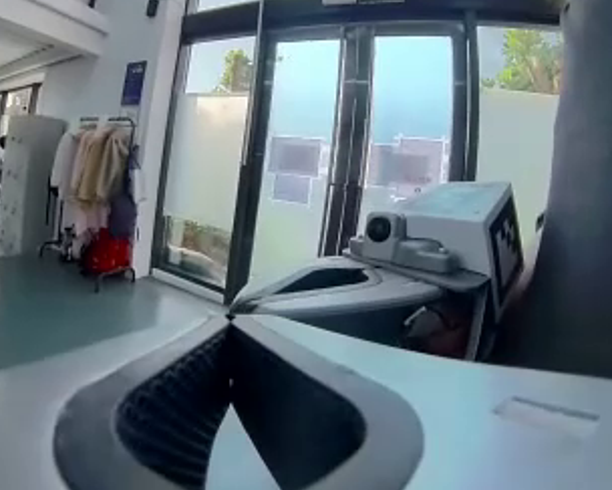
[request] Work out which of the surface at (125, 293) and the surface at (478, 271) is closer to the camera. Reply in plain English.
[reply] The surface at (478, 271) is closest.
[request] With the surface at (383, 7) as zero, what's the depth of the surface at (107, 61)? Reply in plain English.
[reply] I'd say 0.44 m.
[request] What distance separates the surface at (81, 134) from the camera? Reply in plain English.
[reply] The depth is 2.06 m.
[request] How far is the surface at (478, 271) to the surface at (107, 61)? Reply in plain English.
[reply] Close to 3.44 m.
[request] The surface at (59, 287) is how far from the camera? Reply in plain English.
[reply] 1.98 m, roughly.
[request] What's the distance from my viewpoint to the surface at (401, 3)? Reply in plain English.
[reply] 1.75 m from the camera.
